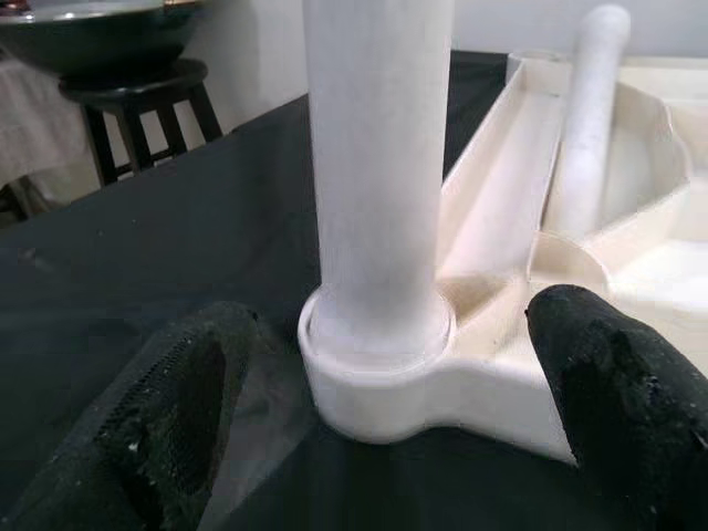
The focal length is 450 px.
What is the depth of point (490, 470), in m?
0.136
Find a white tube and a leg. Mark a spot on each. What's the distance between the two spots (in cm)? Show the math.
White tube: at (377, 52), depth ≈ 9.0 cm
Leg: at (200, 102), depth ≈ 91.2 cm
Difference across the image ≈ 43.1 cm
Depth difference = 91.2 - 9.0 = 82.2 cm
Total distance = √(difference across the image² + depth difference²) = √(43.1² + 82.2²) = 92.8 cm
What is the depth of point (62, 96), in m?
0.865
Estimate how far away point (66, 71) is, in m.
0.838
